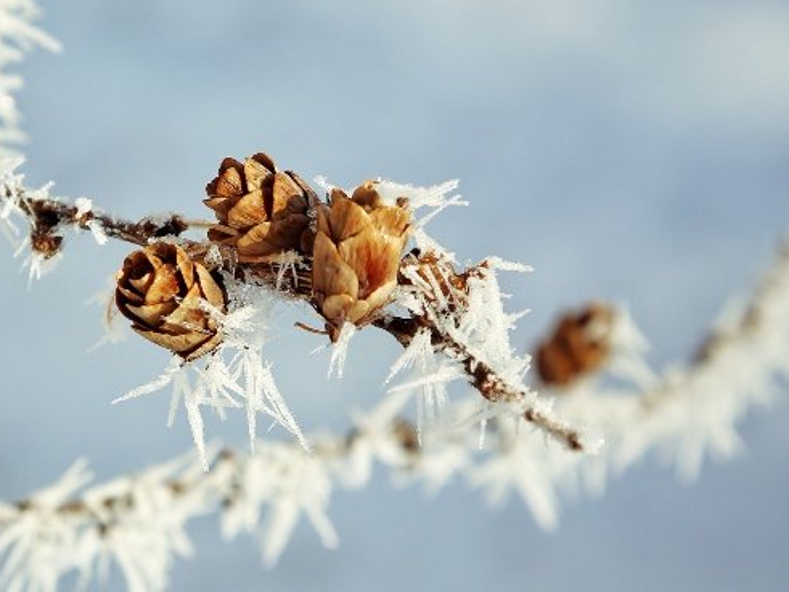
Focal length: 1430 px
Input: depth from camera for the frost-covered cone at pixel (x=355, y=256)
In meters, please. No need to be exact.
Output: about 0.15 meters
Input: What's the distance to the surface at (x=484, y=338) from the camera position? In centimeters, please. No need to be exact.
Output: about 16 centimeters
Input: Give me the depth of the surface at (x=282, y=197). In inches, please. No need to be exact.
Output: about 6 inches
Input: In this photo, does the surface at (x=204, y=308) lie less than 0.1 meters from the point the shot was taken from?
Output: no
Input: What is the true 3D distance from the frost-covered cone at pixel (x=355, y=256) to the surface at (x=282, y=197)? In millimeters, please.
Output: about 11 millimeters
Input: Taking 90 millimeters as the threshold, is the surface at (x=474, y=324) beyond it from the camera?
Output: yes
